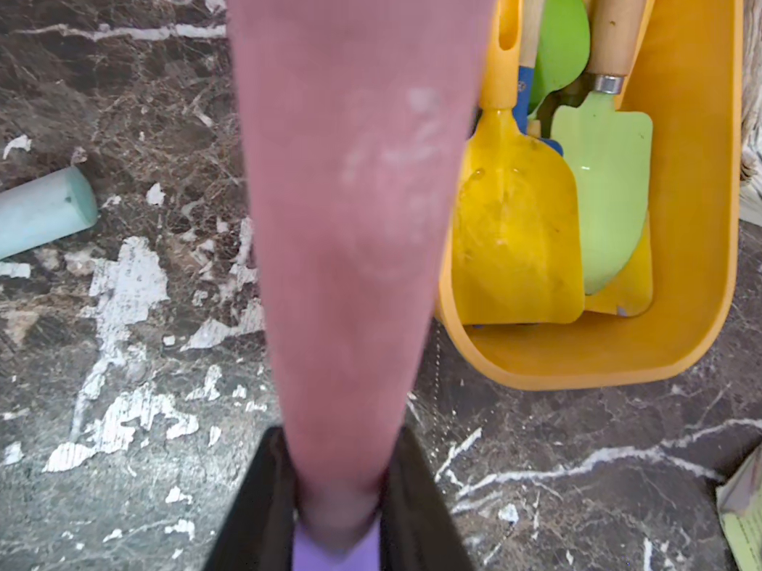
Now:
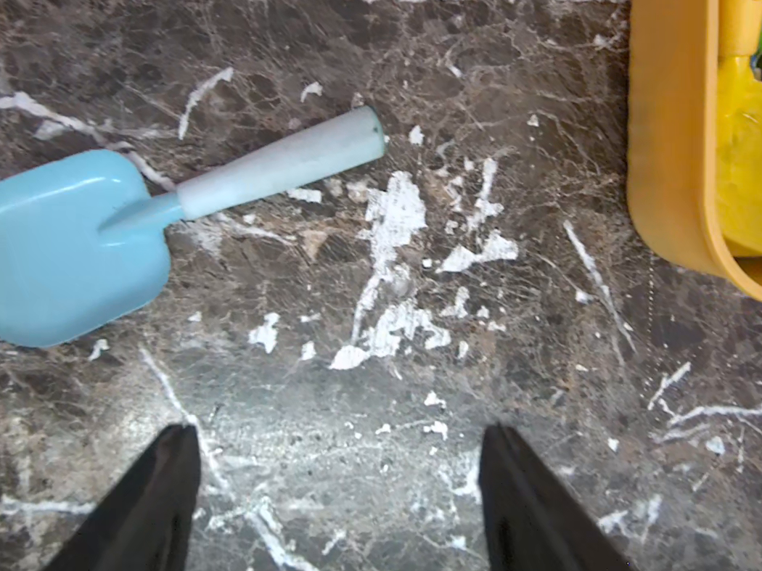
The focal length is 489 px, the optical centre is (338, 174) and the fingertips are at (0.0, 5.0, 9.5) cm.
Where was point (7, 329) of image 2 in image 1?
out of view
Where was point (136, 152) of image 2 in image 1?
out of view
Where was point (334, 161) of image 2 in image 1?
[17, 237]
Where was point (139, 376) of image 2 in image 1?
out of view
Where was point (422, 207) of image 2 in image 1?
[163, 277]
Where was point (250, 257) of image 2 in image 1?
out of view
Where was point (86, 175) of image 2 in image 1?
out of view
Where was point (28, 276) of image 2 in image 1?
out of view
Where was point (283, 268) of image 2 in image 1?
out of view
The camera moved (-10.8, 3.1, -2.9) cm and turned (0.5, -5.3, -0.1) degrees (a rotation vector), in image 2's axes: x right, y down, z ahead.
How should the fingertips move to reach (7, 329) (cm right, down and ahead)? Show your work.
In image 1: out of view, so can't triangulate
Estimated depth ≈ 21.9 cm
Right of the camera ≈ -14.8 cm
Down from the camera ≈ 6.5 cm
From the fingertips = (right, down, depth) - fingertips = (-14.8, 6.5, 21.9) - (0.0, 5.0, 9.5) = (-14.8, 1.5, 12.4) cm
Between the fingers? no
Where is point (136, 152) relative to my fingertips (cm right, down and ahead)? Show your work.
In image 1: out of view, so can't triangulate
Estimated depth ≈ 24.2 cm
Right of the camera = (x - centre x) × depth / focal length = (136 - 338) × 24.2 / 489 = -10.0 cm
Down from the camera = (y - centre y) × depth / focal length = (152 - 174) × 24.2 / 489 = -1.1 cm
From the fingertips = (right, down, depth) - fingertips = (-10.0, -1.1, 24.2) - (0.0, 5.0, 9.5) = (-10.0, -6.1, 14.7) cm
Between the fingers? no
